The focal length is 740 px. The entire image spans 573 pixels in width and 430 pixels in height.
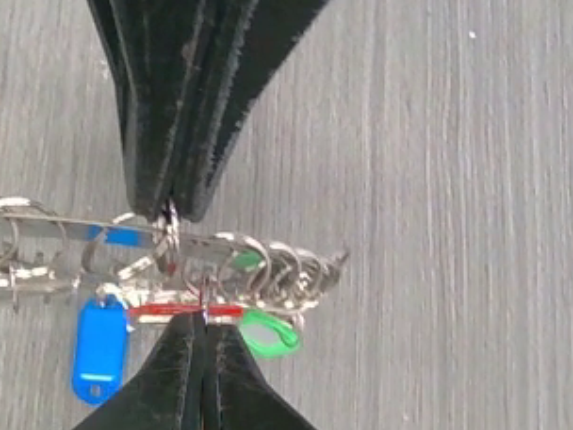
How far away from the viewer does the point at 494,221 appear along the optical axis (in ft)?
1.357

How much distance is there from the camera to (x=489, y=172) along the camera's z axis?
1.374 ft

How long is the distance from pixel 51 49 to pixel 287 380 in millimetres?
195

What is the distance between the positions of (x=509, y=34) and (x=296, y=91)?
0.140 m

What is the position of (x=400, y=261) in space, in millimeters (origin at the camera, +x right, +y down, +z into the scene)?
(58, 24, 389)

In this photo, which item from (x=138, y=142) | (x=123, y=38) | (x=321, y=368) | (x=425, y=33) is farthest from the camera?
(x=425, y=33)

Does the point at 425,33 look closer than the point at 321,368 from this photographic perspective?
No

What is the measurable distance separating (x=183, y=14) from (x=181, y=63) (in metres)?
0.011

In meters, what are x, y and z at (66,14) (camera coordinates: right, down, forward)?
(-0.107, -0.098, 0.354)

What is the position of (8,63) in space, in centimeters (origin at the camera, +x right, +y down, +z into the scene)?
(-13.1, -7.2, 33.9)

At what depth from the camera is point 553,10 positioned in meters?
0.458

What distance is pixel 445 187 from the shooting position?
407 mm

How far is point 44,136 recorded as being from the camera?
0.339 m

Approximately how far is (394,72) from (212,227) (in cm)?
13.6

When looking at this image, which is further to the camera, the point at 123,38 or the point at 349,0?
the point at 349,0

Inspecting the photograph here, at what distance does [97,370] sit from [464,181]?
0.220 metres

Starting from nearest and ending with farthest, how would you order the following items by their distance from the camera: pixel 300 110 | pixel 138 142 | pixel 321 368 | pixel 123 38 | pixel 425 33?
1. pixel 123 38
2. pixel 138 142
3. pixel 321 368
4. pixel 300 110
5. pixel 425 33

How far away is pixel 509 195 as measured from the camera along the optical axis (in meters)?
0.421

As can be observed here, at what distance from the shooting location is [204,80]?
126mm

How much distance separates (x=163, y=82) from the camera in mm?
123

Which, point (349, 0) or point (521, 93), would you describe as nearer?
point (349, 0)

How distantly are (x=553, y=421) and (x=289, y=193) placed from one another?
0.613 ft

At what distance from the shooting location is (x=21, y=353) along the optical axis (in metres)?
0.316
